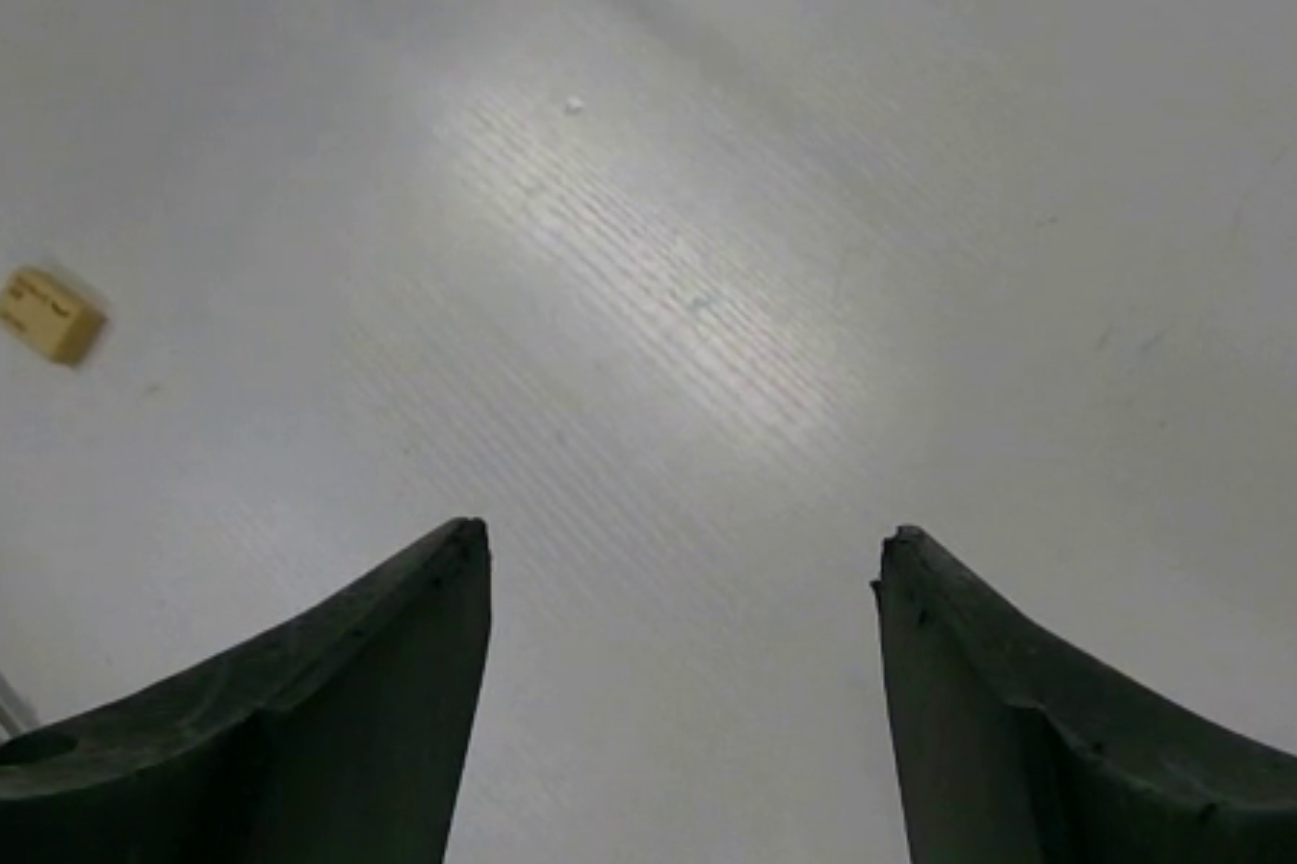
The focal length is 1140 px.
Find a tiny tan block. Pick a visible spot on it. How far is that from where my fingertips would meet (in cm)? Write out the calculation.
Where the fingertips would meet: pixel (679, 548), depth: about 14.9 cm
Tiny tan block: pixel (47, 316), depth: about 38.9 cm
Forward = object depth - fingertip depth = 38.9 - 14.9 = 24.0 cm
Right of the fingertips: about -22.8 cm
Down from the fingertips: about -4.9 cm
Straight-line distance = sqrt(forward^2 + right^2 + down^2) = sqrt(24.0^2 + (-22.8)^2 + (-4.9)^2) = 33.5 cm
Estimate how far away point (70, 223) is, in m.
0.403
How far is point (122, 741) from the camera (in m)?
0.078
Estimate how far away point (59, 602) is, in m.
0.386
